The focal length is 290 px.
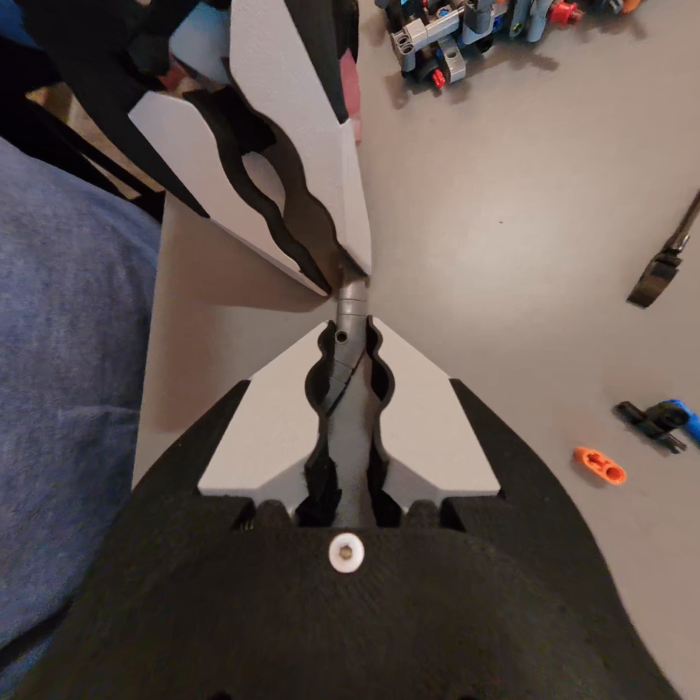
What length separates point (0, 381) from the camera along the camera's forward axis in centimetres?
13.4

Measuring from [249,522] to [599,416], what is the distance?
142 mm

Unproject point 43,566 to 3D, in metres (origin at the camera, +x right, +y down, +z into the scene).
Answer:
(-0.149, 0.105, 0.143)

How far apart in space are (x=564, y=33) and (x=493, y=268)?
0.130 metres

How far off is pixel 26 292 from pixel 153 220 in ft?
0.471

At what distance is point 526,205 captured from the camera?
14.5 cm

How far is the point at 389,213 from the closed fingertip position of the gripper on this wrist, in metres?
0.065

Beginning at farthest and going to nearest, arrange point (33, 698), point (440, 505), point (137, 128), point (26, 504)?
point (26, 504) > point (137, 128) > point (440, 505) > point (33, 698)

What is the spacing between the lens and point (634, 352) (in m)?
0.124

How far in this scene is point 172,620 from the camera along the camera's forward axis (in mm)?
42

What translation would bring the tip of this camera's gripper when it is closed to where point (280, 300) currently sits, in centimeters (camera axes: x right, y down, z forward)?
(-4.1, -1.4, 1.9)

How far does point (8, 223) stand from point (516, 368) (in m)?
0.270

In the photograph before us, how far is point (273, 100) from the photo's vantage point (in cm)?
10.1

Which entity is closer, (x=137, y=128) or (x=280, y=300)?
(x=137, y=128)

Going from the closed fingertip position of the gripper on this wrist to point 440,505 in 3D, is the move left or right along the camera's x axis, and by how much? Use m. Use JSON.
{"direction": "right", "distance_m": 0.019}

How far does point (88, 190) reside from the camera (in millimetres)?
234

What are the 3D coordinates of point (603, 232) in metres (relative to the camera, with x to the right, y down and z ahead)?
(0.116, -0.054, 0.134)

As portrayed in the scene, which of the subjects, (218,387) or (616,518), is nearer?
(616,518)

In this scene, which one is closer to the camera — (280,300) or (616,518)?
(616,518)

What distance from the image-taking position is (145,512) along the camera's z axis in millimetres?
59

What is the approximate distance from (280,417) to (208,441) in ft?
0.059

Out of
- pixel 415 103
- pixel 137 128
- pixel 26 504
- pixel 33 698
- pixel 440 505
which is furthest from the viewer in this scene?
pixel 415 103

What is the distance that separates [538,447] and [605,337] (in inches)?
2.22

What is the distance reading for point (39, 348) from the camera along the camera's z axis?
0.148 metres

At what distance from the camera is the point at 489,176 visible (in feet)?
0.496

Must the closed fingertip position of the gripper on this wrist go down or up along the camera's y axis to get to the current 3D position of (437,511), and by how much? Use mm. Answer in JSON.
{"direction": "down", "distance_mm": 47}

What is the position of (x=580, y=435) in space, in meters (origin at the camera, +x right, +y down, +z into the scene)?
(0.098, 0.036, 0.125)
